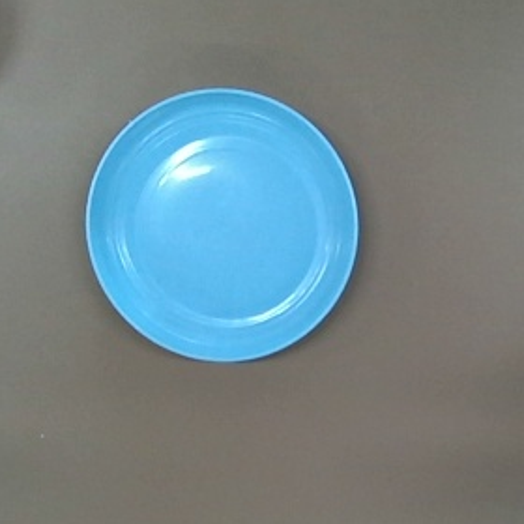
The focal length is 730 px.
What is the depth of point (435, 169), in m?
0.550
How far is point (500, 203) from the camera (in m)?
0.554
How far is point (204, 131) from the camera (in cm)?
53.8
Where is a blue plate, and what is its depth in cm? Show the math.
Location: (221, 210)
Endpoints: (221, 90), (221, 360)
Apparent span = 360 − 90 = 270 px
Real span ≈ 19.9 cm
Distance = focal length × real span / apparent span = 730 × 19.9 / 270 = 53.8 cm
